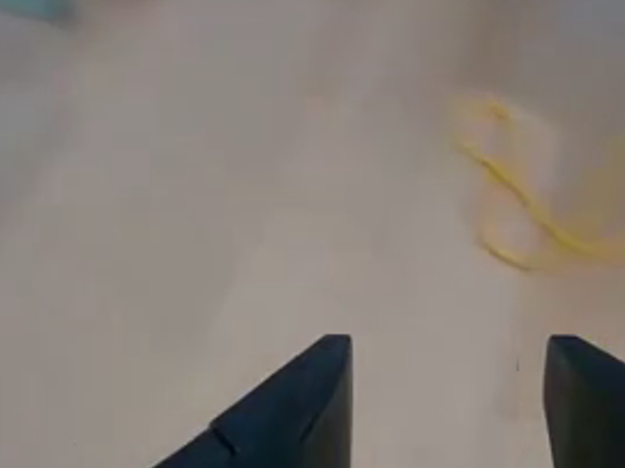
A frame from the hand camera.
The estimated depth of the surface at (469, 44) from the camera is 31.8 cm.
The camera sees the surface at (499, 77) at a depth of 30.6 cm.
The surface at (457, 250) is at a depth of 26.3 cm.
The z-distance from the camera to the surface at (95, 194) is 29.0 cm.
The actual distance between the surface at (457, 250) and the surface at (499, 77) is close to 8.7 cm.
